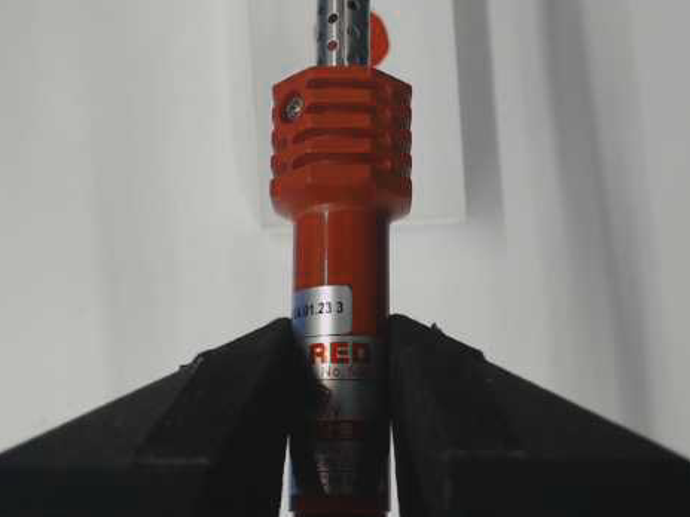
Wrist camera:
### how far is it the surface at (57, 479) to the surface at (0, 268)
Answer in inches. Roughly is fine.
approx. 8 inches

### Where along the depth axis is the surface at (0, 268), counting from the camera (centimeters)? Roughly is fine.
approx. 28 centimeters

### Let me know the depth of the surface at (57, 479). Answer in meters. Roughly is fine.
approx. 0.08 meters

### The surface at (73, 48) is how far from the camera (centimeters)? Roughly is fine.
approx. 29 centimeters

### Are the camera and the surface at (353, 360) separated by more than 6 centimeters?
yes

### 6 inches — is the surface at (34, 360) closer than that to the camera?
no

